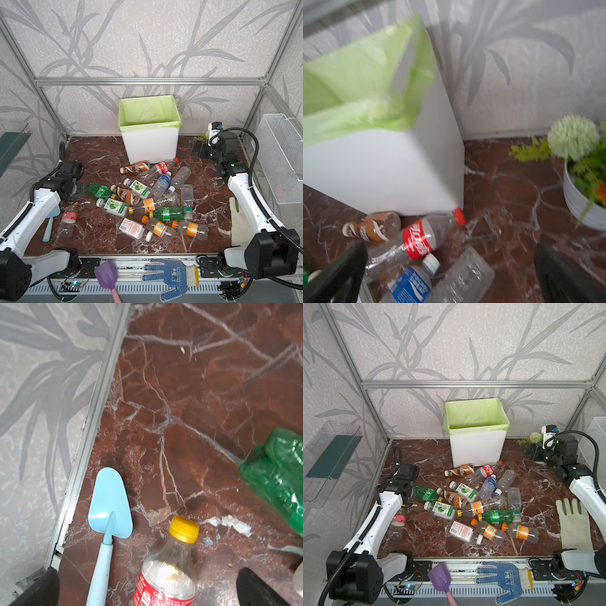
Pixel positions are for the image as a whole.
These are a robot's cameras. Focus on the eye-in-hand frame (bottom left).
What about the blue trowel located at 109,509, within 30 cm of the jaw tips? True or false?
true
